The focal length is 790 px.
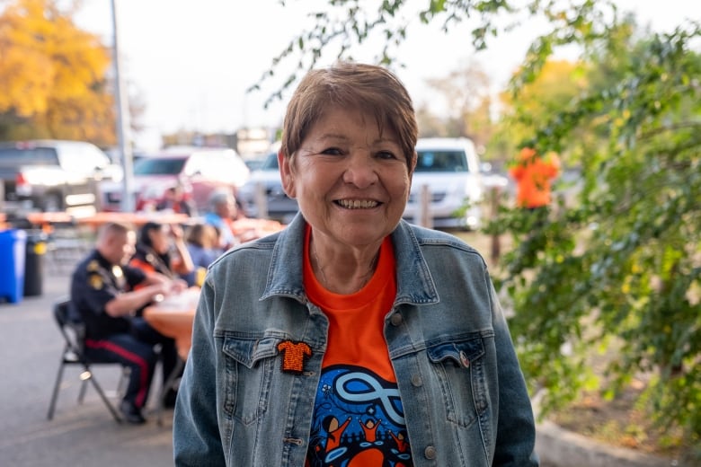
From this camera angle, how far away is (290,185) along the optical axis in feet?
6.32

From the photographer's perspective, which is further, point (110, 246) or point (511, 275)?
point (110, 246)

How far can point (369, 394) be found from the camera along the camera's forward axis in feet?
5.78

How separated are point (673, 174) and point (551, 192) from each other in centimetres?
60

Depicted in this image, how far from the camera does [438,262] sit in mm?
1899

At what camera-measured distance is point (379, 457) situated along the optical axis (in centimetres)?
173

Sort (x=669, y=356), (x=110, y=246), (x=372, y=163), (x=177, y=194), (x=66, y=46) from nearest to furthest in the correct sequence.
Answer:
1. (x=372, y=163)
2. (x=669, y=356)
3. (x=110, y=246)
4. (x=177, y=194)
5. (x=66, y=46)

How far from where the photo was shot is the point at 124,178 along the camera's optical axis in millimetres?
13859

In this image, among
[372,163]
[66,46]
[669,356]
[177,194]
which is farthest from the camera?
[66,46]

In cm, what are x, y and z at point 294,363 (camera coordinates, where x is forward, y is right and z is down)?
(176, -12, 29)

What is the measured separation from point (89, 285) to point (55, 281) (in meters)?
7.60

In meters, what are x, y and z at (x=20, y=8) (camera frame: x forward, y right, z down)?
(25.83, -10.80, -7.36)

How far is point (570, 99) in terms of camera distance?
13.0ft

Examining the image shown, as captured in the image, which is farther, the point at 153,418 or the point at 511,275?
the point at 153,418

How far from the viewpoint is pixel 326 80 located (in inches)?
69.9

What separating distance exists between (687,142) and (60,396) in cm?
534

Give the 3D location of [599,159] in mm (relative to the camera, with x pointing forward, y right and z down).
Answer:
(4277, 1351, -402)

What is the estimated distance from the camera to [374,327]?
1825mm

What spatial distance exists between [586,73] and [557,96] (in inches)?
10.4

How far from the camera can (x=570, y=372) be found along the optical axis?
407 centimetres

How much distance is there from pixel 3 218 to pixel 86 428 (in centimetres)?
853

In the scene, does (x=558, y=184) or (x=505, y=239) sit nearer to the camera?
(x=558, y=184)

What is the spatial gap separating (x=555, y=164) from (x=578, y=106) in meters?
2.10
